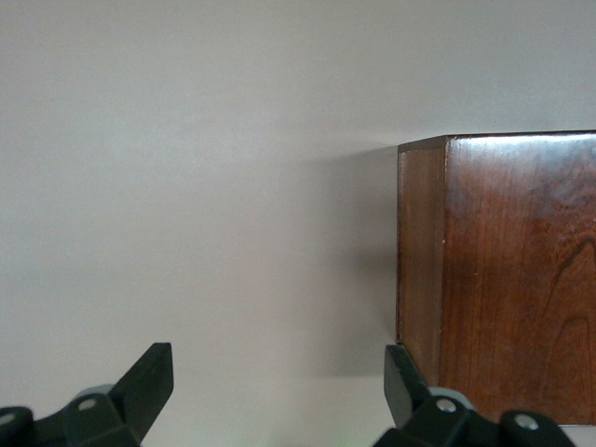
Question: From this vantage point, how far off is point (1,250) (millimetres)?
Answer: 634 mm.

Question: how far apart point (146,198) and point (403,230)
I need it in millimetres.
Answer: 431 mm.

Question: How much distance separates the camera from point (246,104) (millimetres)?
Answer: 583 mm.

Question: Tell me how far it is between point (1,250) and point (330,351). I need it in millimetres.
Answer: 611 mm.

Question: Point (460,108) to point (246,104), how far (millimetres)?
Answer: 344 mm.

